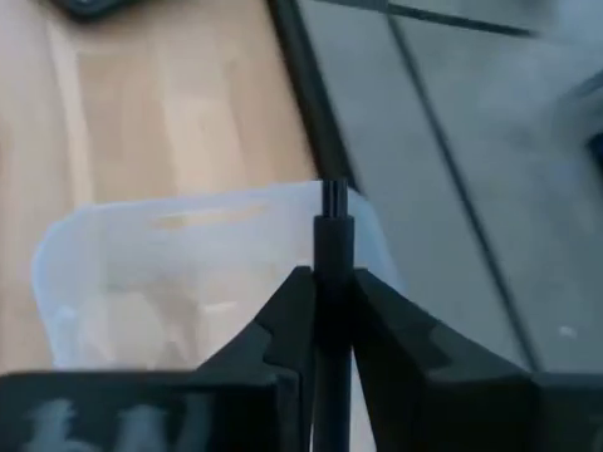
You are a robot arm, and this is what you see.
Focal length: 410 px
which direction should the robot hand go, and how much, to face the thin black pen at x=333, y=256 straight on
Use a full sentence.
The lateral and vertical move bringing the gripper in line with the thin black pen at x=333, y=256 is 0.0 cm to the right and 1.6 cm up.
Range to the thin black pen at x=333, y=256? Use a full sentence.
Along the camera's viewing axis, the thin black pen at x=333, y=256 is 9.3 cm out.
